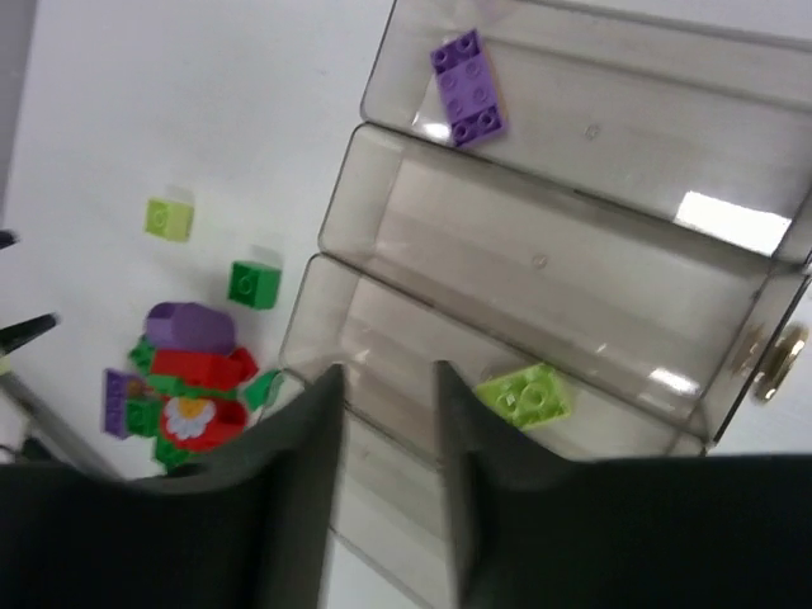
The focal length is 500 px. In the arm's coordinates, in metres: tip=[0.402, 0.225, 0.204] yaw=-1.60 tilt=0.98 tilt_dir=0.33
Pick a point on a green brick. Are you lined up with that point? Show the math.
Green brick: at (142, 409)
Where the gripper would land if lowered straight down: (531, 342)
Gap right in the image ≈ -0.346 m
Gap up in the image ≈ -0.065 m
Image right, in the arm's axes = (cos(yaw), sin(yaw)) = (cos(-1.60), sin(-1.60)) = (-0.029, -1.000)
Image up, in the arm's axes = (-sin(yaw), cos(yaw)) = (1.000, -0.029)
Move = gap right × image right + gap up × image up = -0.346 × (-0.029, -1.000) + (-0.065) × (1.000, -0.029) = (-0.055, 0.348) m
Target = tip + move = (0.402, 0.225) + (-0.055, 0.348) = (0.347, 0.573) m
Length of the move = √((-0.055)² + 0.348²) = 0.352 m
Lined up (within 0.02 m)? 0.352 ≥ 0.02, so no
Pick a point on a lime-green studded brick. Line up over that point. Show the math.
Lime-green studded brick: at (168, 216)
Where the gripper would land if lowered straight down: (531, 342)
Gap right in the image ≈ -0.293 m
Gap up in the image ≈ 0.101 m
Image right, in the arm's axes = (cos(yaw), sin(yaw)) = (cos(-1.60), sin(-1.60)) = (-0.029, -1.000)
Image up, in the arm's axes = (-sin(yaw), cos(yaw)) = (1.000, -0.029)
Move = gap right × image right + gap up × image up = -0.293 × (-0.029, -1.000) + 0.101 × (1.000, -0.029) = (0.109, 0.290) m
Target = tip + move = (0.402, 0.225) + (0.109, 0.290) = (0.511, 0.515) m
Length of the move = √(0.109² + 0.290²) = 0.310 m
Already lined up (within 0.02 m)? 0.310 ≥ 0.02, so no
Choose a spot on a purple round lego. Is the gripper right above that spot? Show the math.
Purple round lego: at (184, 326)
Where the gripper would land if lowered straight down: (531, 342)
Gap right in the image ≈ -0.243 m
Gap up in the image ≈ 0.010 m
Image right, in the arm's axes = (cos(yaw), sin(yaw)) = (cos(-1.60), sin(-1.60)) = (-0.029, -1.000)
Image up, in the arm's axes = (-sin(yaw), cos(yaw)) = (1.000, -0.029)
Move = gap right × image right + gap up × image up = -0.243 × (-0.029, -1.000) + 0.010 × (1.000, -0.029) = (0.017, 0.243) m
Target = tip + move = (0.402, 0.225) + (0.017, 0.243) = (0.419, 0.468) m
Length of the move = √(0.017² + 0.243²) = 0.244 m
Lined up (within 0.02 m)? 0.244 ≥ 0.02, so no
